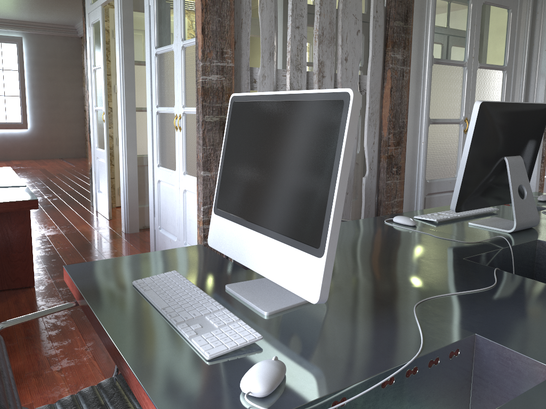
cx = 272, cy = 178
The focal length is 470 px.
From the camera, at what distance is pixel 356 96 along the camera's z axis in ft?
2.90

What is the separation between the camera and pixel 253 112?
45.9 inches

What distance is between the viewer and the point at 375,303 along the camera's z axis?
109cm

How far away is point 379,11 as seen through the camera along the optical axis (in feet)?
9.42

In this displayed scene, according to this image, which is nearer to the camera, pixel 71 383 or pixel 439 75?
pixel 71 383

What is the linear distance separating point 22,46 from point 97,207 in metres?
6.74

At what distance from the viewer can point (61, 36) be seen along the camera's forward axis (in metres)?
10.7

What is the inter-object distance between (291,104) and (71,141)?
11.2 meters

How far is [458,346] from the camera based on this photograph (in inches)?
36.4

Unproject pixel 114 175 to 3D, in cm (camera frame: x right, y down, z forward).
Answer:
(-187, -3, 558)

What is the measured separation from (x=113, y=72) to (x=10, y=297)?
3.17 meters

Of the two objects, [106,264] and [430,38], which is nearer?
[106,264]

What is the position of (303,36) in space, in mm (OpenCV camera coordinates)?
(165, -777, 2586)

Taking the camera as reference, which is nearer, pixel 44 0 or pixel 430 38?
pixel 430 38

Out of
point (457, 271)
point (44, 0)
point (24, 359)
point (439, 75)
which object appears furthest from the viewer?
point (44, 0)

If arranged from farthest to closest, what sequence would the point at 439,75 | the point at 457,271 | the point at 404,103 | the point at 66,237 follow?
the point at 66,237 → the point at 439,75 → the point at 404,103 → the point at 457,271

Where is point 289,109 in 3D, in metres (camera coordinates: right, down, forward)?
(0.04, -0.15, 1.04)

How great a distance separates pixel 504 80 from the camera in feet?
12.1

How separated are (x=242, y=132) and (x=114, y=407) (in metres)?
0.75

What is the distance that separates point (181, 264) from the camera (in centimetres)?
135

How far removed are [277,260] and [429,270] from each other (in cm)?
54

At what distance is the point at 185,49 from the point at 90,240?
209 cm

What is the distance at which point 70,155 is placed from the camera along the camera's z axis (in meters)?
11.1
